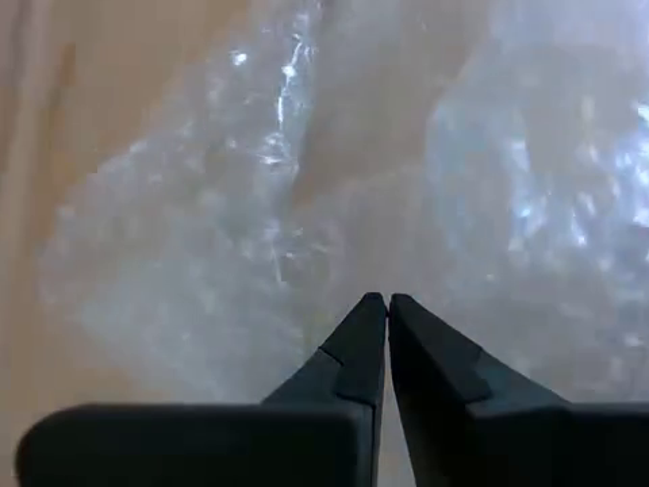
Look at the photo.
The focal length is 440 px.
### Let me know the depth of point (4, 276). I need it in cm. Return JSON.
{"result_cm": 11.7}

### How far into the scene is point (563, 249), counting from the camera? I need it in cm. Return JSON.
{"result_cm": 12.4}

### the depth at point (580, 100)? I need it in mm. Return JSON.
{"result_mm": 123}

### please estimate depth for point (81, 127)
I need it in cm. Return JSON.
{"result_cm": 12.3}

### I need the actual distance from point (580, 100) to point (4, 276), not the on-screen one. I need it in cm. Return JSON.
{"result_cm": 16.5}

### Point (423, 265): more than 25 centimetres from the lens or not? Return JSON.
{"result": false}

